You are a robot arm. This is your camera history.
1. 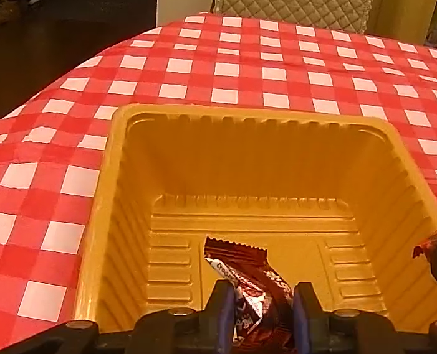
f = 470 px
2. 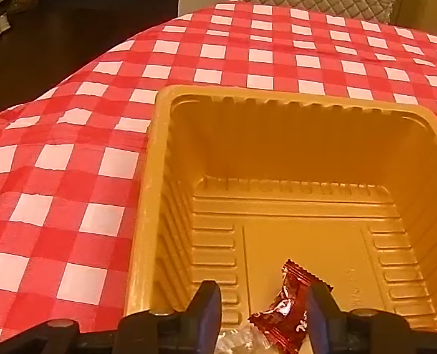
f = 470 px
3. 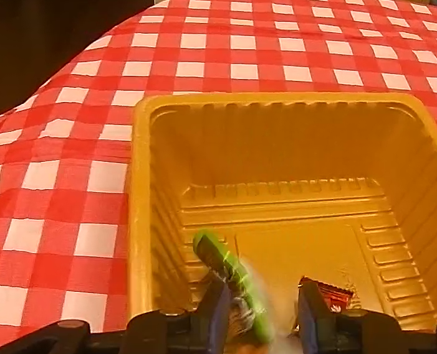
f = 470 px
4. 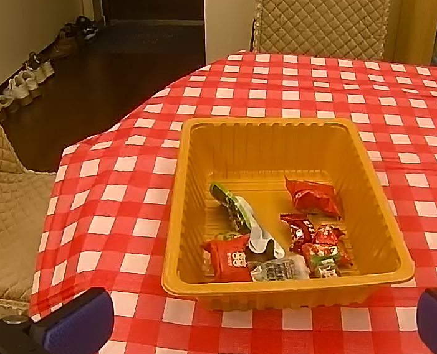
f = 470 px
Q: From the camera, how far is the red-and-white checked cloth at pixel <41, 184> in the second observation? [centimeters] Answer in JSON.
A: {"answer_cm": 34.3}
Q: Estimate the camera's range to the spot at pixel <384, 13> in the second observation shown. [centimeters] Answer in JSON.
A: {"answer_cm": 120.0}
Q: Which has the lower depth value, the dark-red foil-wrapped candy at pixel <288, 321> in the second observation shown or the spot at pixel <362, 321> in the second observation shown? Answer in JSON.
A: {"answer": "spot at pixel <362, 321> in the second observation shown"}
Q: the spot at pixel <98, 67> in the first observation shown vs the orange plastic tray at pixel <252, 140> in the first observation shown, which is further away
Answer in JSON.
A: {"answer": "spot at pixel <98, 67> in the first observation shown"}
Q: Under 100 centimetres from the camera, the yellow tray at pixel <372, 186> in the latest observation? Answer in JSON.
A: {"answer": true}
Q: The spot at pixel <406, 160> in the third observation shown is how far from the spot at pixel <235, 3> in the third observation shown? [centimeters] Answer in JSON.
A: {"answer_cm": 36.5}
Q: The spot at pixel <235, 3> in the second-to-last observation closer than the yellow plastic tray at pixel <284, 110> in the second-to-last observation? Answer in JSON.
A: {"answer": false}
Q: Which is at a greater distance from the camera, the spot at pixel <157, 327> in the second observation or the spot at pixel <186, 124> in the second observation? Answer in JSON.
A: {"answer": "spot at pixel <186, 124> in the second observation"}
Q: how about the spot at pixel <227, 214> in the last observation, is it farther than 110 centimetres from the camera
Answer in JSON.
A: {"answer": false}
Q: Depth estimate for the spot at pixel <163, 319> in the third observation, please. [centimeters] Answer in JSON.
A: {"answer_cm": 9.9}
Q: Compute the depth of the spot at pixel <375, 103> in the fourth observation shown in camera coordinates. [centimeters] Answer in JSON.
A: {"answer_cm": 76.1}
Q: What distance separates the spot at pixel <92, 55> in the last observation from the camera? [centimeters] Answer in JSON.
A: {"answer_cm": 299.3}
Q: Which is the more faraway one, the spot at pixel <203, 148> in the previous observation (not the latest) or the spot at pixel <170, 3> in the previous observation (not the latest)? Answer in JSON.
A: {"answer": "spot at pixel <170, 3> in the previous observation (not the latest)"}
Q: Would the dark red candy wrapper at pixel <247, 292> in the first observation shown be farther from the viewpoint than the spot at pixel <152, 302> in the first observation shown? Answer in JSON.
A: {"answer": false}
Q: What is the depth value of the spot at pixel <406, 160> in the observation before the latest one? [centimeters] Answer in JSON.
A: {"answer_cm": 33.4}
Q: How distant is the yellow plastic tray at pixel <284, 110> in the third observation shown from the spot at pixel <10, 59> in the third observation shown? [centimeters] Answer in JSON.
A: {"answer_cm": 197.0}
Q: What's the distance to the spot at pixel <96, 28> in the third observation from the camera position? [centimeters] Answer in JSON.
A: {"answer_cm": 213.8}
